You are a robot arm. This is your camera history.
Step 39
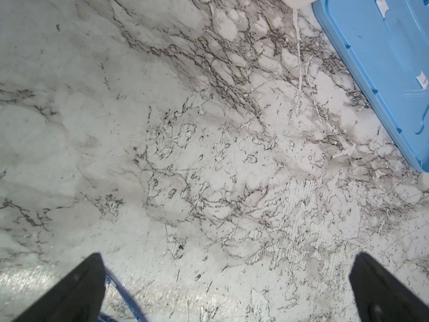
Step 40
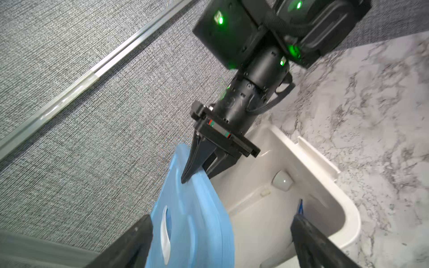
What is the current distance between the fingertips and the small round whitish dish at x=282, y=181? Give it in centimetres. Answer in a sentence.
Measured from the fingertips, the small round whitish dish at x=282, y=181 is 37.2 centimeters away.
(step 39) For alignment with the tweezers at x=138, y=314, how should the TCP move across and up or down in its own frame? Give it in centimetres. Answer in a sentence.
Centering the claw on the tweezers at x=138, y=314 means moving it 7.2 centimeters left and 13.9 centimeters down.
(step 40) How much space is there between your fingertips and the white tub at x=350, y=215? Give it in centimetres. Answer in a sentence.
The distance from the fingertips to the white tub at x=350, y=215 is 16.8 centimeters.
